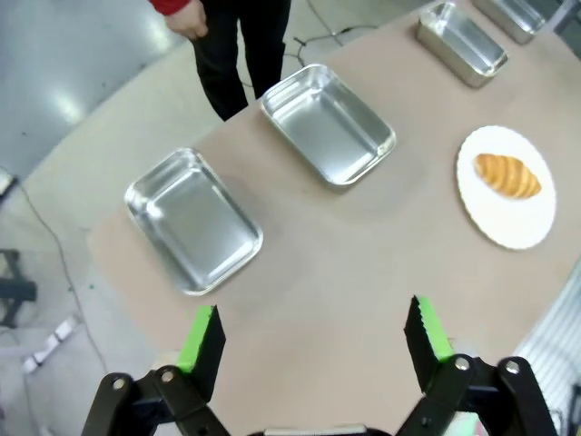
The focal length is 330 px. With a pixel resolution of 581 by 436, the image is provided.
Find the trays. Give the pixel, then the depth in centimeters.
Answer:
(192, 222), 47.0 centimeters

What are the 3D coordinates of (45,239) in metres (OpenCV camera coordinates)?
(-1.289, 0.087, 1.398)

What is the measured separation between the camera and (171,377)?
91 millimetres

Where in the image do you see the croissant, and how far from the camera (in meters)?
(507, 175), 0.449 meters

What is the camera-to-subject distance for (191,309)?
444mm

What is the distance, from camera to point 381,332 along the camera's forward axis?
0.44 meters

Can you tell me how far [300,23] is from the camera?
64.86 inches

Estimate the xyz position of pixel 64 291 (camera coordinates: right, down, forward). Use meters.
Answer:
(-1.122, 0.338, 1.338)

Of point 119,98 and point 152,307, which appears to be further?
point 119,98

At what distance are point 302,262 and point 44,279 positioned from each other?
1.58 meters

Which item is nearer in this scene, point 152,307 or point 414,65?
point 152,307

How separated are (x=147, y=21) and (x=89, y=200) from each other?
1.21 meters

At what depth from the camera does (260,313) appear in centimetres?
44.4

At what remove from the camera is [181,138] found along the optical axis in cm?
151.1

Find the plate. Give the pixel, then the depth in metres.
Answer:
(504, 227), 0.461 metres

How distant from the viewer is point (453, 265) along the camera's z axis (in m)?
0.46

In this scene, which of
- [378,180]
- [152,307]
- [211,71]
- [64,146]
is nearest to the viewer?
[152,307]

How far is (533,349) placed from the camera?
53.6 centimetres

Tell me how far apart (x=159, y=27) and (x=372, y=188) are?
1.91 meters

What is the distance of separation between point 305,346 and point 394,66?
49.8 centimetres
